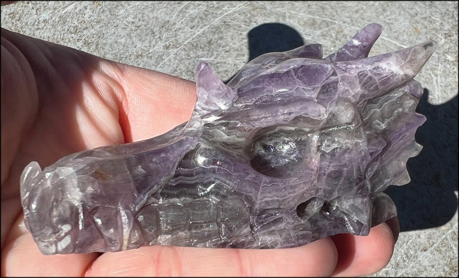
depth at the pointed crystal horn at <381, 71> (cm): 18.7
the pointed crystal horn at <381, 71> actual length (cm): 3.1
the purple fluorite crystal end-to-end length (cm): 12.0
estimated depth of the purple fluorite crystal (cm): 19.1
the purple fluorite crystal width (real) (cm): 5.8
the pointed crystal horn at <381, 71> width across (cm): 1.1
